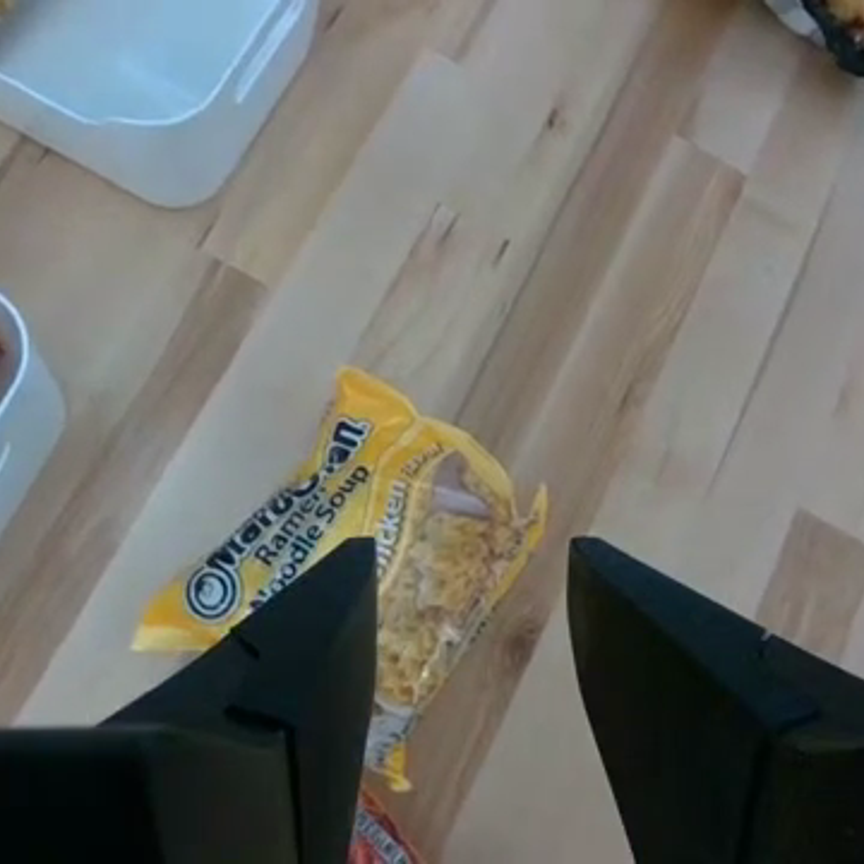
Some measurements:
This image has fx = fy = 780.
Q: How far in the gripper's pointing direction does the yellow packet seen at x=430, y=534 lie beyond the fingertips? Tell me briefly.
A: Estimated 18.1 cm.
